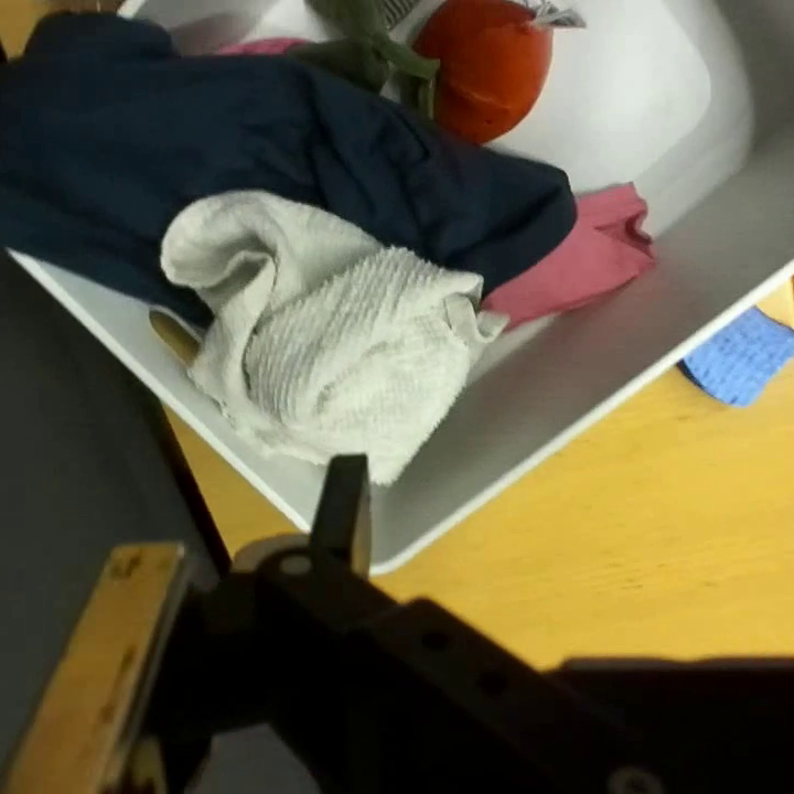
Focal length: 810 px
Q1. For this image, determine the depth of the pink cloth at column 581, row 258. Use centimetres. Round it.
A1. It's roughly 49 cm from the lens.

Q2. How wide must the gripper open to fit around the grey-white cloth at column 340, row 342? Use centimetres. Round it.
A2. It's about 17 cm across.

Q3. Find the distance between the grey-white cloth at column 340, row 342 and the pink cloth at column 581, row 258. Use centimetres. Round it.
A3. I'd say 17 cm.

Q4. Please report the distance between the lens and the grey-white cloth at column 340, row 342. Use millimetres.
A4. The depth is 420 mm.

